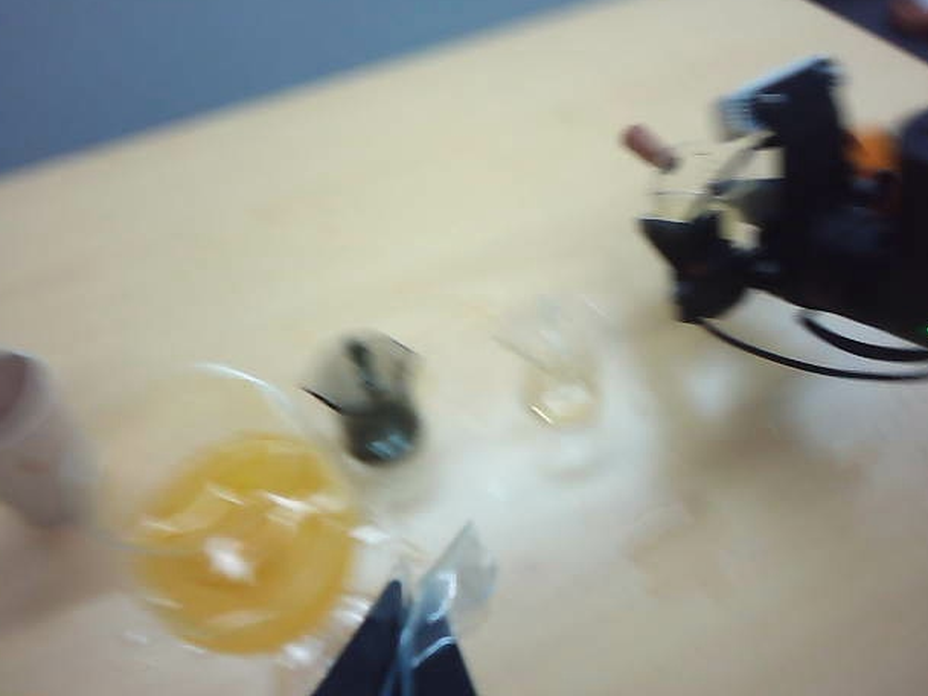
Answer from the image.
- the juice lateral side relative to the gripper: Left.
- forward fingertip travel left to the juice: 10 cm.
